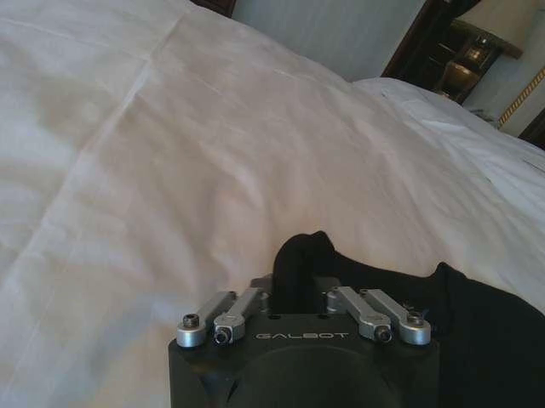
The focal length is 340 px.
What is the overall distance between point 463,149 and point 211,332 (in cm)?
93.9

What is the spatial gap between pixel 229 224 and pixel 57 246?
0.373 ft

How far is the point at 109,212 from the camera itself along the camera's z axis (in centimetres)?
19.5

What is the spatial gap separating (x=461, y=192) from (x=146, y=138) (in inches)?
20.89

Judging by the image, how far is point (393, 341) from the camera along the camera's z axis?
127 mm

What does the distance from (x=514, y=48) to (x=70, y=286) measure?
238.5cm

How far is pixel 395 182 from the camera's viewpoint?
1.591 feet

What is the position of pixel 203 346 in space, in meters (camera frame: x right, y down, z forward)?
(-0.026, 0.051, 0.123)

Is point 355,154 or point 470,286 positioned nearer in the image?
point 470,286

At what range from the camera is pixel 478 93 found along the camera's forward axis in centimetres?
218.7

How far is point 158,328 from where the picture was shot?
6.41 inches

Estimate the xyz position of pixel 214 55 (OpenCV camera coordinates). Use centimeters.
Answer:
(-10.7, -27.2, 59.2)

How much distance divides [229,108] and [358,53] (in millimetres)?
3145

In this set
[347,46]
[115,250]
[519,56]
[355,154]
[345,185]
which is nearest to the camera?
[115,250]

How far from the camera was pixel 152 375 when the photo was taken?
0.478 feet

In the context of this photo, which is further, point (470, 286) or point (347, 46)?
point (347, 46)

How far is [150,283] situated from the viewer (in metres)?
0.176

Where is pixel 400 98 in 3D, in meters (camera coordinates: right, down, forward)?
(0.443, -0.389, 1.176)

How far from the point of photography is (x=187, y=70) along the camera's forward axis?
463 millimetres

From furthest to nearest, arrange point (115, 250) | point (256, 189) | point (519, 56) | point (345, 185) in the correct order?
point (519, 56) → point (345, 185) → point (256, 189) → point (115, 250)

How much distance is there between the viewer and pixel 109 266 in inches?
6.71

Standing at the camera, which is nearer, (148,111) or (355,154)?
(148,111)
